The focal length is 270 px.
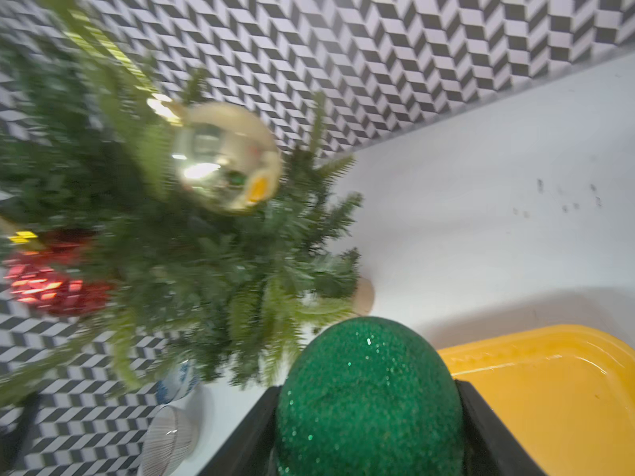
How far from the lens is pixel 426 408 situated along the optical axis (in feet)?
0.20

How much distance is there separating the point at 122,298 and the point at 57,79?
128 millimetres

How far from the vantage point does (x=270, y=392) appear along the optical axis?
0.261 ft

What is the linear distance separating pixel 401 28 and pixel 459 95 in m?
0.15

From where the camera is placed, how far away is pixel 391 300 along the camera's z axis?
377 millimetres

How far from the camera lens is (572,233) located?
27.1cm

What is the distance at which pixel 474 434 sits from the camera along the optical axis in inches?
2.76

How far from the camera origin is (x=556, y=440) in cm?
21.5

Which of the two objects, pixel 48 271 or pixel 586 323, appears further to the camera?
pixel 586 323

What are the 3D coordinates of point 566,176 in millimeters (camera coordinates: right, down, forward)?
(308, -72, 298)

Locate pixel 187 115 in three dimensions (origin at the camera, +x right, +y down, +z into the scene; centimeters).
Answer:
(-6.7, -6.0, 15.1)

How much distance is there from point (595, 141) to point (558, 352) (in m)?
0.25

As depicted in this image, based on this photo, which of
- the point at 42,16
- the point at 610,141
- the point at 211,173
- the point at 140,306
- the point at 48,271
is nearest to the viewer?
the point at 211,173

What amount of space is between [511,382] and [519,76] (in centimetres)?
40.6

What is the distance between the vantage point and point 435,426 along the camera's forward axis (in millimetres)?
60

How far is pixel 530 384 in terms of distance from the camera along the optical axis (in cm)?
24.2

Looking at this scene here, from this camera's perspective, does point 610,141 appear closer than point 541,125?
Yes

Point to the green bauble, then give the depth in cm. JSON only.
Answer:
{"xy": [368, 395], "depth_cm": 6.4}
